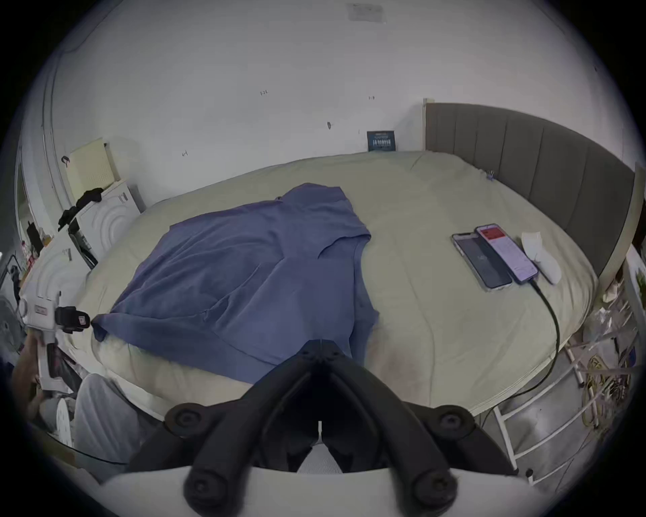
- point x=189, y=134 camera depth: 88.7 centimeters.
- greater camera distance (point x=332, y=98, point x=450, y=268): Point x=332, y=98.
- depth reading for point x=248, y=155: 104.8 centimeters.
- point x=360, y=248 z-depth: 33.8 centimeters.
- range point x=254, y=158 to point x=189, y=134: 51.1 centimeters.
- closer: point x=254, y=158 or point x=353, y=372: Point x=353, y=372.
